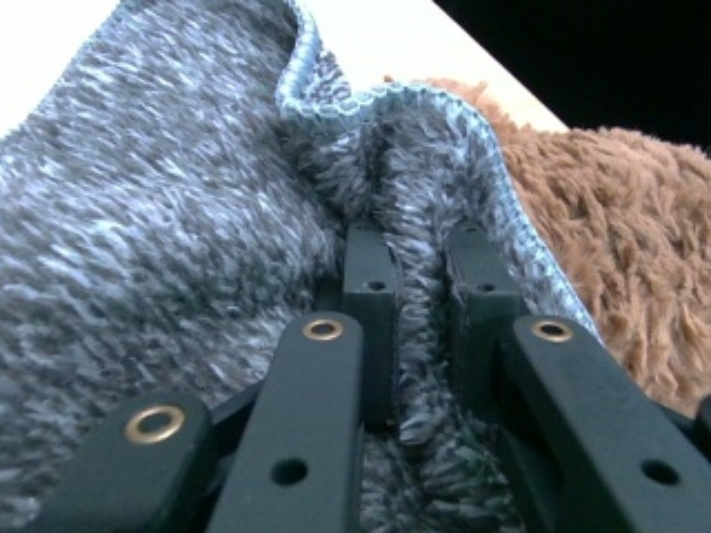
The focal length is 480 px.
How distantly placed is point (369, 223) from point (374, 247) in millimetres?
14

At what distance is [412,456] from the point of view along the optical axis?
0.300 ft

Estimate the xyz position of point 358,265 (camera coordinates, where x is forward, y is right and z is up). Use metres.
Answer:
(0.090, 0.001, 0.000)

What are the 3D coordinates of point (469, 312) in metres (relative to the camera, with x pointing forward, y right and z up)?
(0.079, 0.019, -0.008)

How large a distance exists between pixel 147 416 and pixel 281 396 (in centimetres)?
1.7

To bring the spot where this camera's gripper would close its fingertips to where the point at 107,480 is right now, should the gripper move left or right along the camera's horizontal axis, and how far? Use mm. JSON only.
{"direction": "left", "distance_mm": 37}

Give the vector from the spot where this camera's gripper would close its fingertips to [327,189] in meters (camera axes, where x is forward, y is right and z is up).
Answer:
(0.009, -0.017, 0.014)

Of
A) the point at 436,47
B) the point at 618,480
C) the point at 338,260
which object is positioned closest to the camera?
the point at 618,480

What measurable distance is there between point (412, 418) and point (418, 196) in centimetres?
4.5

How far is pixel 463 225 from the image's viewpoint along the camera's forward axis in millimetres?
103

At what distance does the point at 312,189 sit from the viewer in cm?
11.9

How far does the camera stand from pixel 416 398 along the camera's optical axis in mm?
92

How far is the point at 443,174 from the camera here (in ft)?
0.340

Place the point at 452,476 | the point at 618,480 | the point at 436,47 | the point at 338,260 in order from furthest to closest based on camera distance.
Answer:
the point at 436,47
the point at 338,260
the point at 452,476
the point at 618,480

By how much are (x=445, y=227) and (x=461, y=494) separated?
5.2 centimetres

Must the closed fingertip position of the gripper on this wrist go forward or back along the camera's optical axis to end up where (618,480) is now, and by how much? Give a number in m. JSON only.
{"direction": "back", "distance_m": 0.062}

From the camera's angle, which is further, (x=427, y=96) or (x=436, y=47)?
(x=436, y=47)

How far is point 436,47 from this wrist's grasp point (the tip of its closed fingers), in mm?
435

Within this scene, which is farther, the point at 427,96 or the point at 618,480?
the point at 427,96

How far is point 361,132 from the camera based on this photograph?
10.8 cm

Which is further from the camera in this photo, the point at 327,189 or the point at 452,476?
the point at 327,189

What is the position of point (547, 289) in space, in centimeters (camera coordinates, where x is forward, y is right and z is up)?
(10.0, 4.1, -0.5)

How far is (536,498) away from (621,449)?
0.70 inches

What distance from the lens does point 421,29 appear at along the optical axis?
19.30 inches

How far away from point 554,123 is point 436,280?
457mm

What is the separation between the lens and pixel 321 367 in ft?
0.226

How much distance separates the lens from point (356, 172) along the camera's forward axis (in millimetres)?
112
